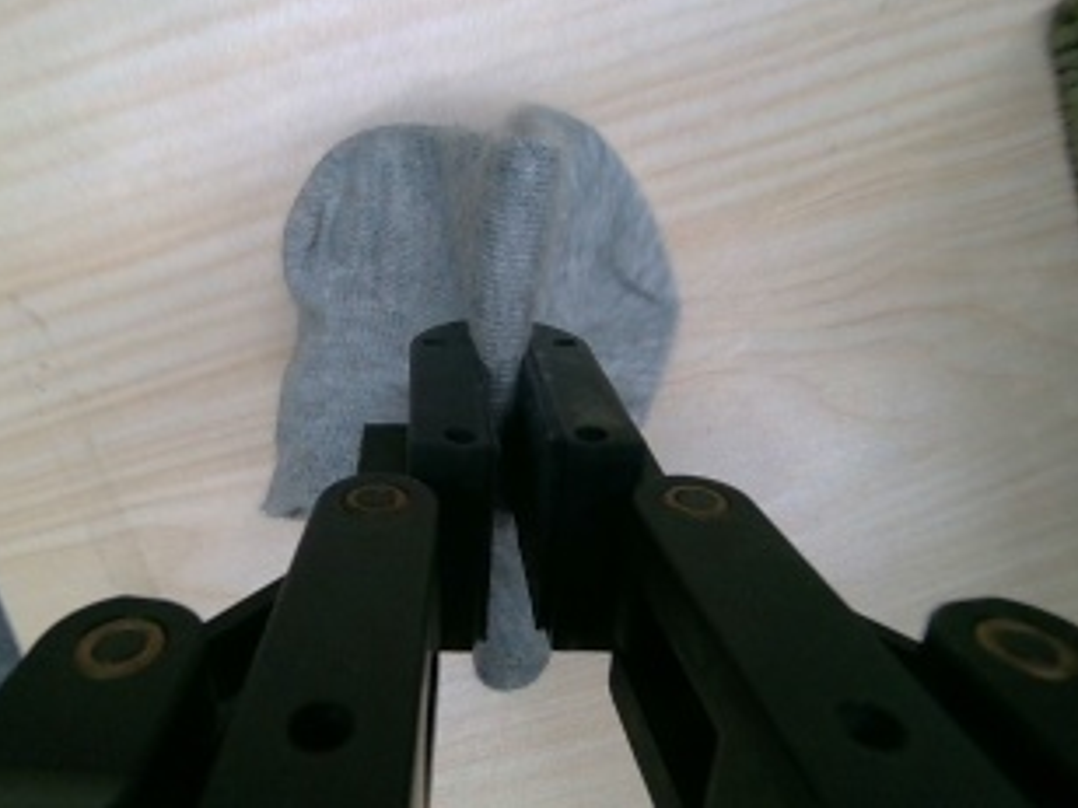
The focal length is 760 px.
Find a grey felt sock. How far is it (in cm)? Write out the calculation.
Pixel: (400, 218)
Endpoints: (297, 334), (657, 230)
Size in pixels = √((657 - 297)² + (334 - 230)²) = 375 px
Physical size ≈ 7.2 cm
Distance = focal length × physical size / size in pixels = 760 × 7.2 / 375 = 14.6 cm
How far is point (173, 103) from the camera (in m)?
0.15
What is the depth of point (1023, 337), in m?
0.15
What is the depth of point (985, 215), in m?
0.15
